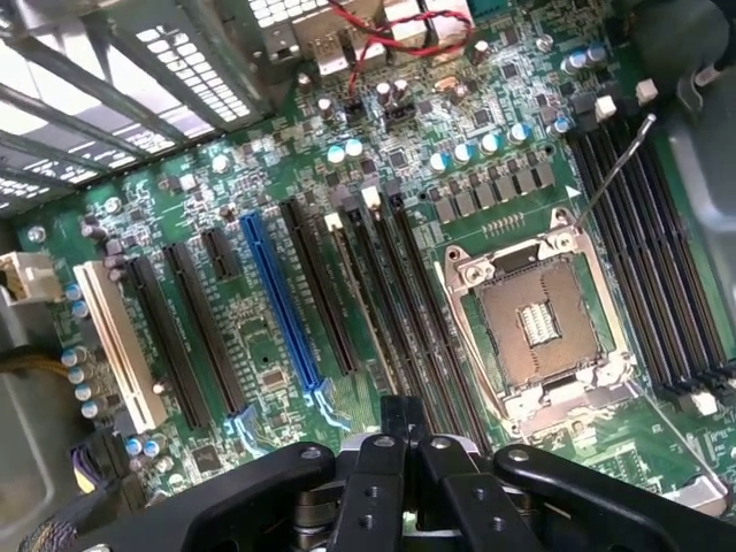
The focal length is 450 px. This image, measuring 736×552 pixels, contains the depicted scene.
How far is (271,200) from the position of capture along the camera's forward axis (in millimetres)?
226

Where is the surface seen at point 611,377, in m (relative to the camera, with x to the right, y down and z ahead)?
(0.121, 0.048, 0.222)

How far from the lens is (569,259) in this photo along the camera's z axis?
0.222 m

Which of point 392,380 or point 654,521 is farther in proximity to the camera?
point 392,380

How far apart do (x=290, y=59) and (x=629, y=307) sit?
0.203m

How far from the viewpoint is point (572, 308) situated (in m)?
0.225

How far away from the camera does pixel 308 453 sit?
0.105 m

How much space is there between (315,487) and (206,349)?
13.9 centimetres

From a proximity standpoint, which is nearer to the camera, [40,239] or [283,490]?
[283,490]

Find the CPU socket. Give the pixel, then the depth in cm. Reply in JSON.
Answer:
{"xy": [536, 328], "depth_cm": 22.6}

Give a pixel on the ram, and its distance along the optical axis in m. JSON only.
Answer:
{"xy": [363, 299], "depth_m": 0.226}

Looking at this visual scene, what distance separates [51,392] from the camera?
219 millimetres

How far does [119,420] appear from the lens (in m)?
0.227

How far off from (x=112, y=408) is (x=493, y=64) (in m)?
0.259

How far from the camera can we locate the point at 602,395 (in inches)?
8.69

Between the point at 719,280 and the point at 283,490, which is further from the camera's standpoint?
the point at 719,280

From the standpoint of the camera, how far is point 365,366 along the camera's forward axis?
0.229m

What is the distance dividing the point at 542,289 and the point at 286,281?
127 mm

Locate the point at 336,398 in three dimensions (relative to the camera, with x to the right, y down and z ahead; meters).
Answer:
(-0.016, 0.060, 0.230)
